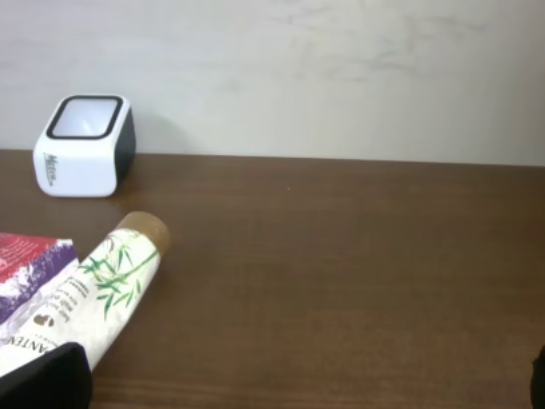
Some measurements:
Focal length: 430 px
3D dist the point at x=263, y=234 to the point at x=170, y=149 (m) = 0.258
nearer item, the point at x=107, y=286 vs the point at x=15, y=201 = point at x=107, y=286
the scanner located at x=84, y=146 z-depth (m) = 0.498
range the point at x=186, y=40 to the point at x=15, y=201 (m) = 0.280
distance camera to the point at x=263, y=234 (m) = 0.450
the point at x=186, y=40 depth (m) = 0.563
true distance the point at x=82, y=302 to the scanner located at x=84, y=146 (m) = 0.249
